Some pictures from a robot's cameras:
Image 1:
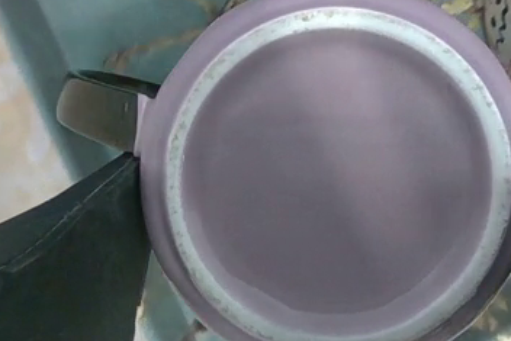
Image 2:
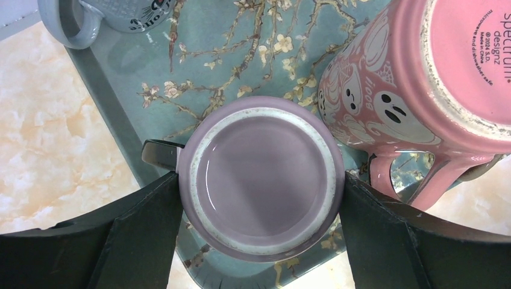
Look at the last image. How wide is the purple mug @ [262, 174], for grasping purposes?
approximately 7.5 cm
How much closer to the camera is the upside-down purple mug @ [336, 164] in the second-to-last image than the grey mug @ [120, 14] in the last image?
6.1 cm
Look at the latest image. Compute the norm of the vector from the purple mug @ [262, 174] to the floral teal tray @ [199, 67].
approximately 12.9 cm
